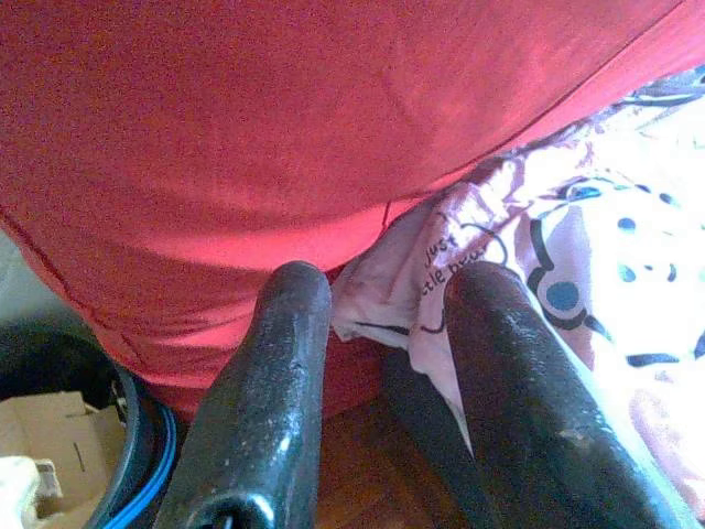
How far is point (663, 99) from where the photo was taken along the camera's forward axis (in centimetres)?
56.4

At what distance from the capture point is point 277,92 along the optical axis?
0.140 m

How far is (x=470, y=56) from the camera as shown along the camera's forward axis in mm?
157

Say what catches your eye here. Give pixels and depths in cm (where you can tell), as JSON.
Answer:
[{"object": "dark round container", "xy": [76, 374]}, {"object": "cardboard box", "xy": [43, 431], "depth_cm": 52.8}, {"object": "red pillow", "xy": [277, 133], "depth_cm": 16.2}, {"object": "blanket", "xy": [442, 266], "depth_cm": 42.9}]

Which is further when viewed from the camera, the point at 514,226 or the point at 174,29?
the point at 514,226

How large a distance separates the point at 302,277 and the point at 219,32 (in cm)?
6.9

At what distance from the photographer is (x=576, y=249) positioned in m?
0.375

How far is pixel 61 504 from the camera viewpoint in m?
0.512

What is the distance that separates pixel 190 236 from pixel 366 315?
1.053 feet

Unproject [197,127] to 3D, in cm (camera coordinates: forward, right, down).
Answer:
(14.6, -5.2, -4.6)

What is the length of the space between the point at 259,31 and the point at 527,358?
4.11 inches

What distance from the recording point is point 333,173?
0.209 metres

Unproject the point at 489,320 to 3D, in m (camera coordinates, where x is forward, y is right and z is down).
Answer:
(0.080, 0.024, 0.010)

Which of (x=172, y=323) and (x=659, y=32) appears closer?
(x=659, y=32)

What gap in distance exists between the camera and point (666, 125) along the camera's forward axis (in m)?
0.523

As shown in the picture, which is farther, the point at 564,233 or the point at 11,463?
the point at 11,463

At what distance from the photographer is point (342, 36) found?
12.6 centimetres

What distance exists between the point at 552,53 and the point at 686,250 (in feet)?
1.033
